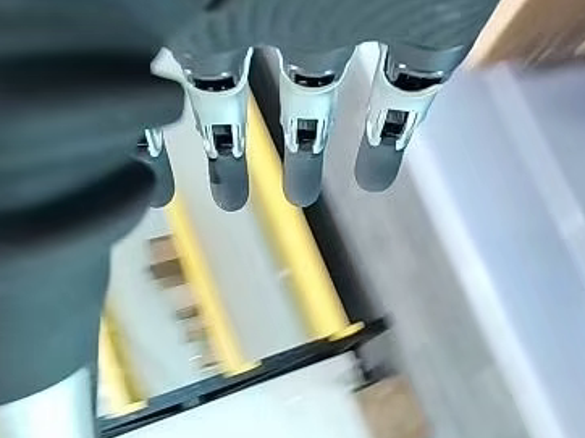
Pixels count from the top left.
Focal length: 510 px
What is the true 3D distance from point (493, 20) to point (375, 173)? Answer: 24.8 centimetres
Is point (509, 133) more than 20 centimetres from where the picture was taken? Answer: Yes
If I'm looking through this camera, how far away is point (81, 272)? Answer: 6.1 centimetres
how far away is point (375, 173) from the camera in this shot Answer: 16.3 centimetres
